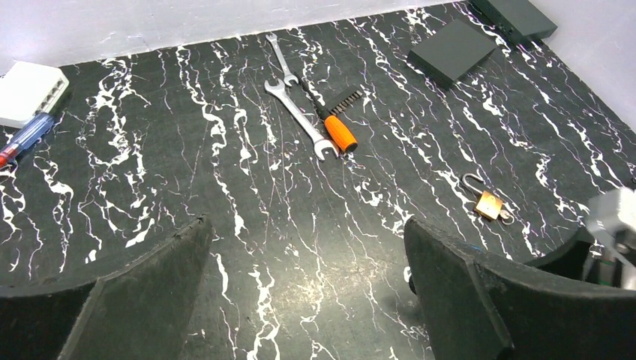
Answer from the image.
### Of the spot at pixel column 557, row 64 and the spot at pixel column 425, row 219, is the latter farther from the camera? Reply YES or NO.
NO.

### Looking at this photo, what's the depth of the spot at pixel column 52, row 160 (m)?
0.441

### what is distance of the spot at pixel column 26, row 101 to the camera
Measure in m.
0.458

